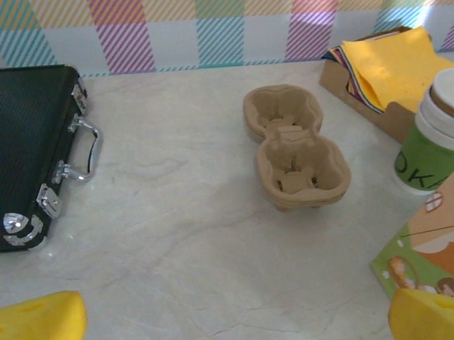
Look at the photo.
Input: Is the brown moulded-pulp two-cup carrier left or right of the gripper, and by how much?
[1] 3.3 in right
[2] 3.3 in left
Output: [1] 3.3 in right
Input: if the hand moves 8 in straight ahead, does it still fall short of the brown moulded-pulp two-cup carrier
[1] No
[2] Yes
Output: [2] Yes
